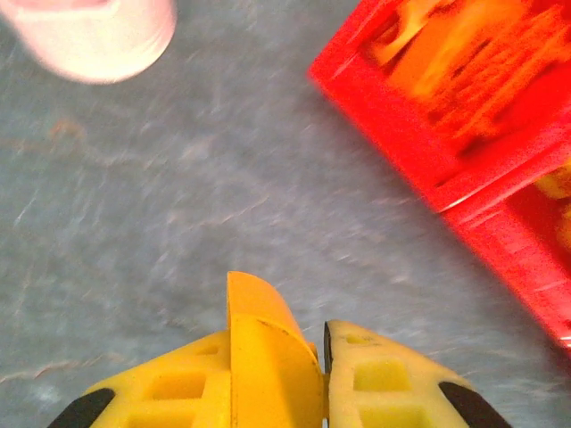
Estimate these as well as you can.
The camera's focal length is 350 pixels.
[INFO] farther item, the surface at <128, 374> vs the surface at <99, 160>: surface at <99, 160>
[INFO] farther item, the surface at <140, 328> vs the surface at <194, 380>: surface at <140, 328>
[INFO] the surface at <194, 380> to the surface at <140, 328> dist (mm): 143
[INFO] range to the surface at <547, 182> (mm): 258
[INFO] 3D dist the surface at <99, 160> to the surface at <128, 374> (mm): 168
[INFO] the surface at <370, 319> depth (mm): 225
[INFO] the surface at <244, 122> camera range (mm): 225
